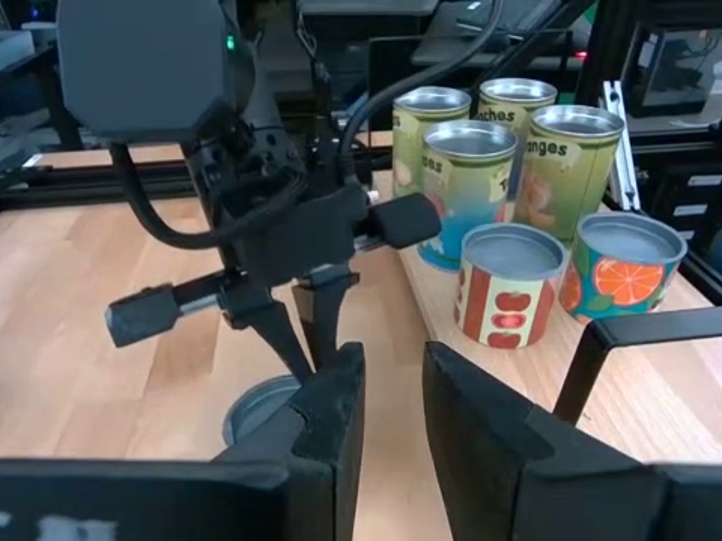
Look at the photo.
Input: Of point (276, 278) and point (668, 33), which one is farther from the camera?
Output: That's point (668, 33).
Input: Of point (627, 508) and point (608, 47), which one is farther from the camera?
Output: That's point (608, 47).
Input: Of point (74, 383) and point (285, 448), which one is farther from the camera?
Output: That's point (74, 383).
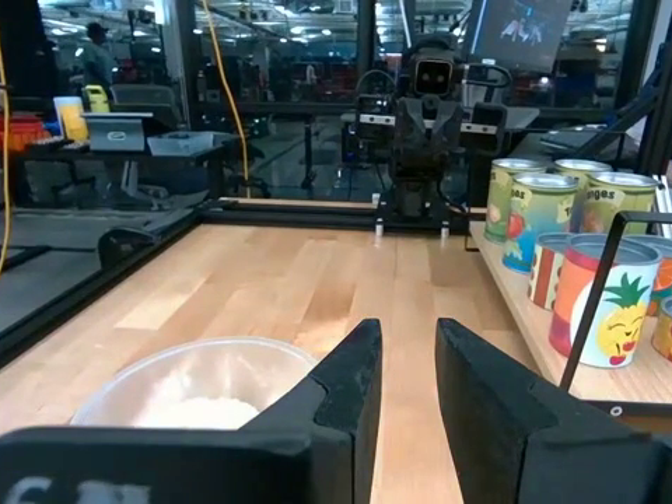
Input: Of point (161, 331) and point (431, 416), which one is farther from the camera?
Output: That's point (161, 331).
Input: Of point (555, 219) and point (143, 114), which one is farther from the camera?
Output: That's point (143, 114).
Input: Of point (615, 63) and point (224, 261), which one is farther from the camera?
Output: That's point (615, 63).
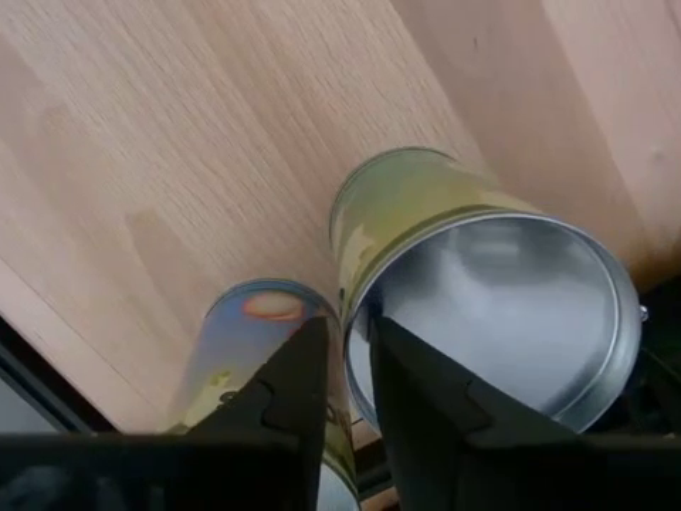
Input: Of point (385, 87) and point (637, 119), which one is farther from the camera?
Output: That's point (637, 119).
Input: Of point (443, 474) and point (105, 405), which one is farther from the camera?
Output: That's point (105, 405).
